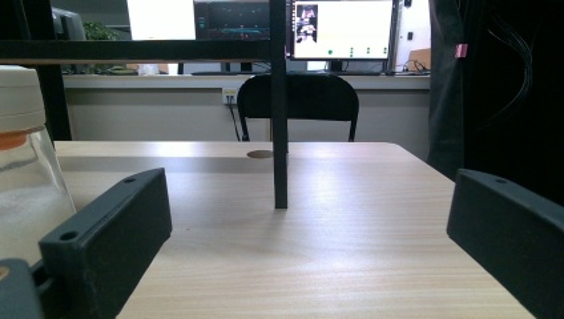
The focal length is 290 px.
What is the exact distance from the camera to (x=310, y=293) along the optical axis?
203mm

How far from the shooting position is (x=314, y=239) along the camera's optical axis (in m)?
0.266

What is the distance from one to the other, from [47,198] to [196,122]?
1.471 meters

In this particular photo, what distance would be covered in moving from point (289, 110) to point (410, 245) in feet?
2.736

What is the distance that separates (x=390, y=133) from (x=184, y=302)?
4.958 feet

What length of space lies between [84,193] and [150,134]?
1343 millimetres

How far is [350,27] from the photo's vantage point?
1.687 meters

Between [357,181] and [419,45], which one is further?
[419,45]

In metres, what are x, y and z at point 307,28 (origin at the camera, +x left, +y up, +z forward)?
(-0.158, 0.779, 1.720)

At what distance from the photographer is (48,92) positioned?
1.251 m

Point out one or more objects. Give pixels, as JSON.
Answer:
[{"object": "rack", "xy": [280, 133]}]

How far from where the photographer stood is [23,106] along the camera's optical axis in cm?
16.4

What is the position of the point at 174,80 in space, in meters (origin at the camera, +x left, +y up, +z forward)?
(0.560, 0.416, 1.522)

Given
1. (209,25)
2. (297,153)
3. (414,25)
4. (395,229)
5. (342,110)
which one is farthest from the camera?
(414,25)

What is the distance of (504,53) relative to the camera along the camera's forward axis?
3.679 feet

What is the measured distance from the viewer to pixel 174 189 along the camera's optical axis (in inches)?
14.67

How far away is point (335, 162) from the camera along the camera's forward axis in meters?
0.477

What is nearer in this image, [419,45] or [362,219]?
[362,219]
